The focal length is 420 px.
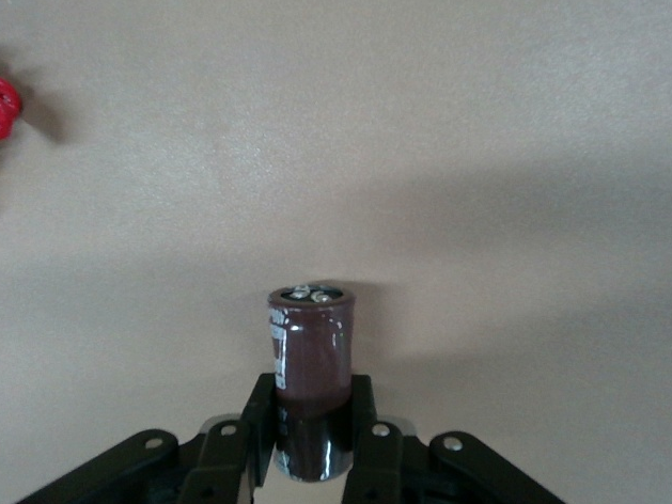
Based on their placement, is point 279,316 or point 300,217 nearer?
point 279,316

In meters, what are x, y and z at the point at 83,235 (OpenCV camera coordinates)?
(-0.107, -0.007, 0.175)

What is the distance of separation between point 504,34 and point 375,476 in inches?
5.60

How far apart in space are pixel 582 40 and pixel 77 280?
0.216 metres

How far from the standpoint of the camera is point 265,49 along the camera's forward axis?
0.152 metres

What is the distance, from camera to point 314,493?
18.2cm

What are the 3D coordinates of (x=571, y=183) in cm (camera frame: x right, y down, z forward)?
(8.3, -2.4, 14.5)

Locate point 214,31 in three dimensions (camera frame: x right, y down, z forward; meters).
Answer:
(-0.045, -0.081, 0.153)

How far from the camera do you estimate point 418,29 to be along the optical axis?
0.143 meters

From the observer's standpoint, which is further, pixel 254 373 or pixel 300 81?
pixel 254 373

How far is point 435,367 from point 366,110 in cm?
10.2

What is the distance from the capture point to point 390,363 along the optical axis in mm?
166

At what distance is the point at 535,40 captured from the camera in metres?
0.139

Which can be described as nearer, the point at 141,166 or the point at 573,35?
the point at 573,35

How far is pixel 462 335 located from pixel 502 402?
0.106 feet

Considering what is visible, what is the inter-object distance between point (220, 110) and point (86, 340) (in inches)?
4.64

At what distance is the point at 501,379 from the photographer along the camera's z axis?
0.161m

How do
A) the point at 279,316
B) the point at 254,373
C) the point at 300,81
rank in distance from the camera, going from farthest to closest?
the point at 254,373
the point at 300,81
the point at 279,316

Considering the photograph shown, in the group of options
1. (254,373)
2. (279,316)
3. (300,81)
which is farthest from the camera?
(254,373)

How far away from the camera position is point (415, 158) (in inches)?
5.95

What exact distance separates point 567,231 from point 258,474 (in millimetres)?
134

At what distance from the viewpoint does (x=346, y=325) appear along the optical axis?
13.4cm

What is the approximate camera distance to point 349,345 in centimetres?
13.8
